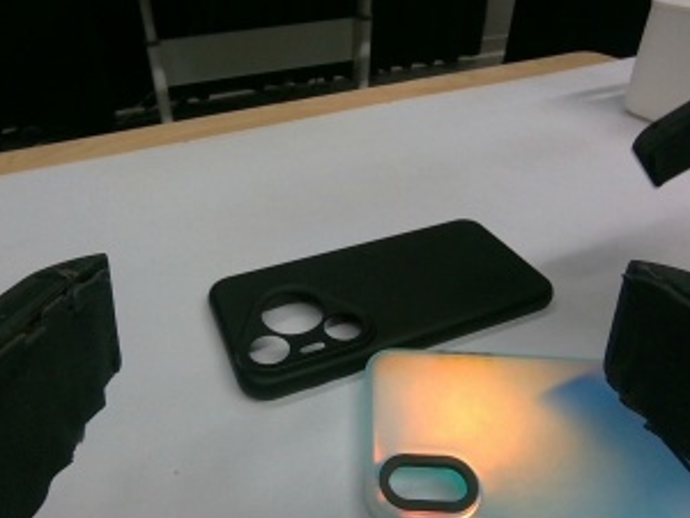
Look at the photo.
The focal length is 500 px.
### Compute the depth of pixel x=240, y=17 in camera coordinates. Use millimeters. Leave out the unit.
1719

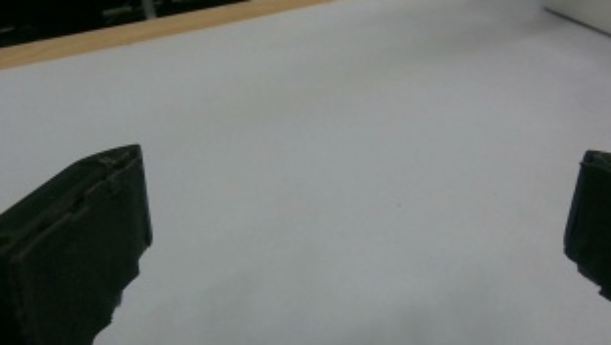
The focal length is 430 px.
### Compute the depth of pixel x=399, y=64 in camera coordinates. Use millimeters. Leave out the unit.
339

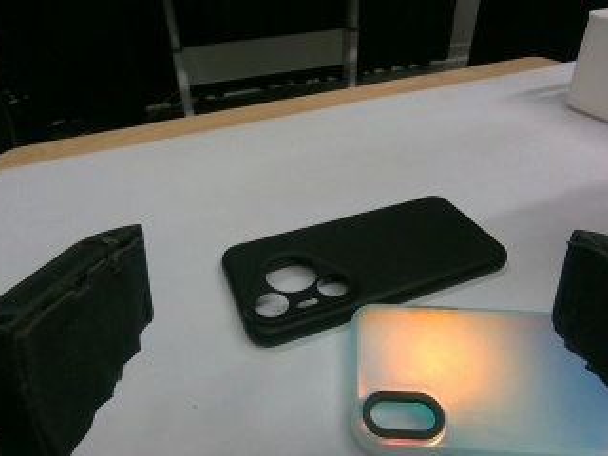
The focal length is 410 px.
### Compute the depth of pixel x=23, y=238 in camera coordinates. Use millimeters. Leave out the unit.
285

